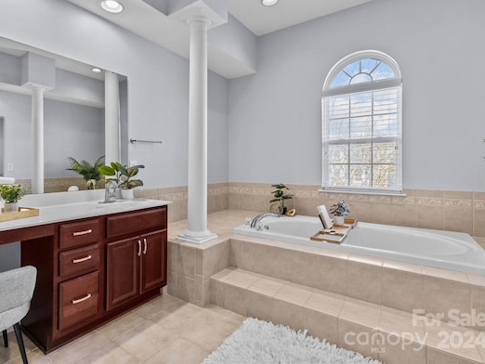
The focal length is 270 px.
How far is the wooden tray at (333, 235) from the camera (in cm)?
253.9
